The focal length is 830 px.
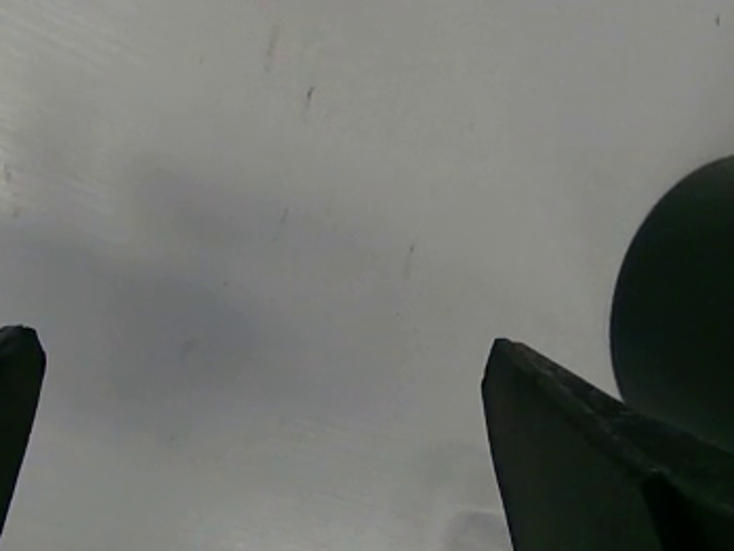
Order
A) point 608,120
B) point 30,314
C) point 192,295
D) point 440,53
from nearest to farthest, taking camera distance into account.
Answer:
point 30,314 < point 192,295 < point 440,53 < point 608,120

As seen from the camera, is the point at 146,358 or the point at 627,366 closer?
the point at 146,358

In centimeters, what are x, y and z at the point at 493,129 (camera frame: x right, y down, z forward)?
(5.8, -6.8, 39.1)

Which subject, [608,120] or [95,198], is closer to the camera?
[95,198]

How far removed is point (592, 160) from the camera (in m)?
0.414

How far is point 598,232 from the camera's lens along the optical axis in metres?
0.421

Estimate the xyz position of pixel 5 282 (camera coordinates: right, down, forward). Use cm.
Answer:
(-14.5, 0.3, 31.9)

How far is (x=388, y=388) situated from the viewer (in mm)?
389

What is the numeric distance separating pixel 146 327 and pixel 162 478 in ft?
0.221

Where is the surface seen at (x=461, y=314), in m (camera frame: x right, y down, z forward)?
(0.044, 0.018, 0.398)

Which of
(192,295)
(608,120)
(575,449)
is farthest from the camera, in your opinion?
(608,120)

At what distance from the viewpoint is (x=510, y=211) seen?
1.312 ft

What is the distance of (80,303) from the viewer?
1.086 ft

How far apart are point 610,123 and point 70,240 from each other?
0.262 metres

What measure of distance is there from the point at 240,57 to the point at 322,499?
0.661 ft

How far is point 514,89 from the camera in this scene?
39.3 centimetres

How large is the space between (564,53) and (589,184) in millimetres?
64

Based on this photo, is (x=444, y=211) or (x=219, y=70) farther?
(x=444, y=211)

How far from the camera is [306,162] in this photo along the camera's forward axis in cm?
35.9

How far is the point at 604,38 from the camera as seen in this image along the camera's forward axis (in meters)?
0.408

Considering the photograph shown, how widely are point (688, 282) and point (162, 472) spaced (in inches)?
9.77

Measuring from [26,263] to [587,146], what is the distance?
0.874 feet

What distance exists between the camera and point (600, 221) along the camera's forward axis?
42.0cm
